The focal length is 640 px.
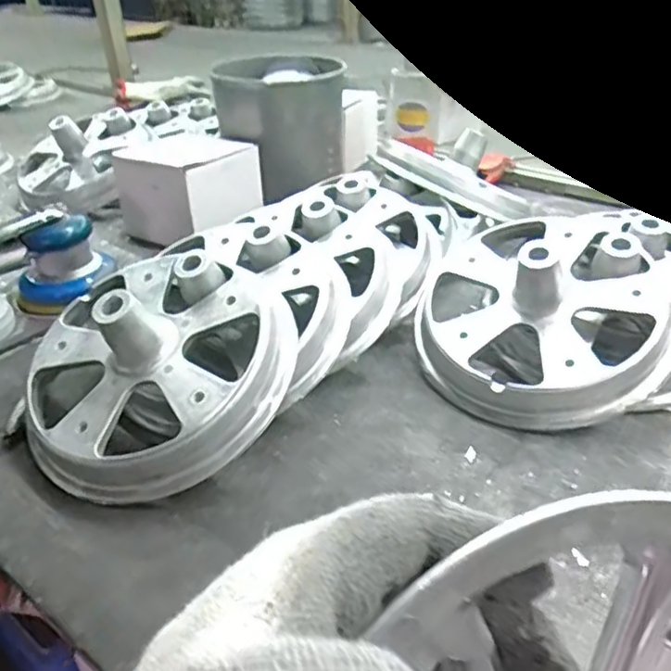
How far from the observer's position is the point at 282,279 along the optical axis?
0.527 meters

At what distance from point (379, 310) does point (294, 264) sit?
3.28 inches

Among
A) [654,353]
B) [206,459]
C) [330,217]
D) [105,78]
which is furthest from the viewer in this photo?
[105,78]

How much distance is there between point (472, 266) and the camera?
56.9 centimetres

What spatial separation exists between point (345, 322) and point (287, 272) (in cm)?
6.5

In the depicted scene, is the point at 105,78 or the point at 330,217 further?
the point at 105,78

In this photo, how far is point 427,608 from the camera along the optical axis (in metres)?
0.168

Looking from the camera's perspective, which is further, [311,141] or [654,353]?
[311,141]

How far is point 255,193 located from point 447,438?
0.452 meters

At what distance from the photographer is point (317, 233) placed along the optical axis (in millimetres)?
608

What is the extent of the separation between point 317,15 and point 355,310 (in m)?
2.164

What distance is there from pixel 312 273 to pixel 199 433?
0.176 metres

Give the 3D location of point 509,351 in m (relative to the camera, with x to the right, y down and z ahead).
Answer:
(0.150, 0.014, 0.553)

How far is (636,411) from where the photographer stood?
1.650 feet

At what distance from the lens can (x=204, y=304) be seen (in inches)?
19.39

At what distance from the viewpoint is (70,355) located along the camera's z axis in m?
0.486

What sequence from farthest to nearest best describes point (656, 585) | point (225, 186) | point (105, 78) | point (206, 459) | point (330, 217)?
point (105, 78) → point (225, 186) → point (330, 217) → point (206, 459) → point (656, 585)

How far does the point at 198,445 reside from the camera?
0.425m

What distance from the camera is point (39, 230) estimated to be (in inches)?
24.78

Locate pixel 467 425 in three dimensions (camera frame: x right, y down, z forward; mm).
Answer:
(102, 70, 496)

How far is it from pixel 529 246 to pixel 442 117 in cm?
62.1

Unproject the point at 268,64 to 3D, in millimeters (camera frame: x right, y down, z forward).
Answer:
(-97, -392, 926)

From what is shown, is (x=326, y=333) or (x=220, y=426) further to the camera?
(x=326, y=333)
